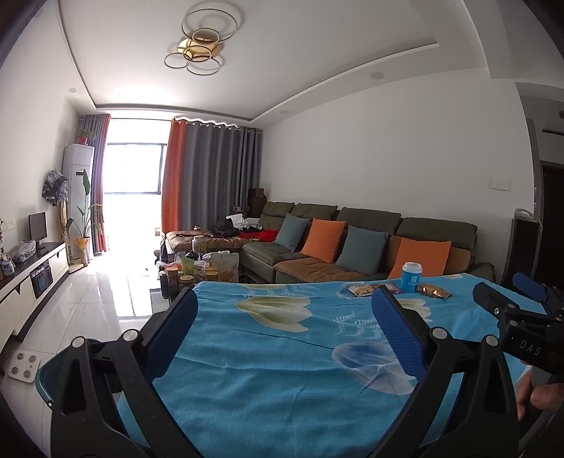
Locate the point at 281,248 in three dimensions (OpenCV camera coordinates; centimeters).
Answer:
(-2.7, 23.7, 236.7)

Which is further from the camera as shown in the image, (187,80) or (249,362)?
(187,80)

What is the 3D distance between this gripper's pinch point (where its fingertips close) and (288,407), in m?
0.17

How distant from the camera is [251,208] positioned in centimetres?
384.1

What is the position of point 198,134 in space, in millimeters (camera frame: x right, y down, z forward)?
(-1524, -1653, 3402)

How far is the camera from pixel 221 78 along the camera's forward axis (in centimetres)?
214.8

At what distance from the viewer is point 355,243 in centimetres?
179.9

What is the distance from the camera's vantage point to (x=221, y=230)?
2.86 metres

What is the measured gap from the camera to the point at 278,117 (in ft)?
11.05

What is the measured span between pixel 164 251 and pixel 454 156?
254.6 centimetres

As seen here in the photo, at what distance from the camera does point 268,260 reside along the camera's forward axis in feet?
6.74

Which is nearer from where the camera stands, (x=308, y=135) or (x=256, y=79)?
(x=256, y=79)

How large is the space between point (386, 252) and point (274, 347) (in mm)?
1606

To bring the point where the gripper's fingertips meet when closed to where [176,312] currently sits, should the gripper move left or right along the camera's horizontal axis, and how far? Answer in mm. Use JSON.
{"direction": "left", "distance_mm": 47}

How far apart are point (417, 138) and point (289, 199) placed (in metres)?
2.11

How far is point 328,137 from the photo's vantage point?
266.9 centimetres

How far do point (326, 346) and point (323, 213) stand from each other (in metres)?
2.18

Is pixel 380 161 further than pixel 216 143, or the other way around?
pixel 216 143

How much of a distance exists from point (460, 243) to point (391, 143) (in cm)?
123.2

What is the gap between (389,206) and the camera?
196.0 cm

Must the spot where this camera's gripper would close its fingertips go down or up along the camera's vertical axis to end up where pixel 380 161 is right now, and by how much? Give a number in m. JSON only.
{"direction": "up", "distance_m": 0.723}

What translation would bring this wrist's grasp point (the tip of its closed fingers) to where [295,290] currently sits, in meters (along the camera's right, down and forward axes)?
(0.029, 0.119, 0.385)

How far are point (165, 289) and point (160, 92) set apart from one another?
2.71m

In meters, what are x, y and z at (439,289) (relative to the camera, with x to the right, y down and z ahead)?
(0.447, 0.177, 0.481)

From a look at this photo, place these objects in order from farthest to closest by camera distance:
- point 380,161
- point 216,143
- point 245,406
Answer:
1. point 216,143
2. point 380,161
3. point 245,406

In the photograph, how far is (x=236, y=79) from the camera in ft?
7.28

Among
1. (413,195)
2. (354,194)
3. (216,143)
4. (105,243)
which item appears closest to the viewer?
(413,195)
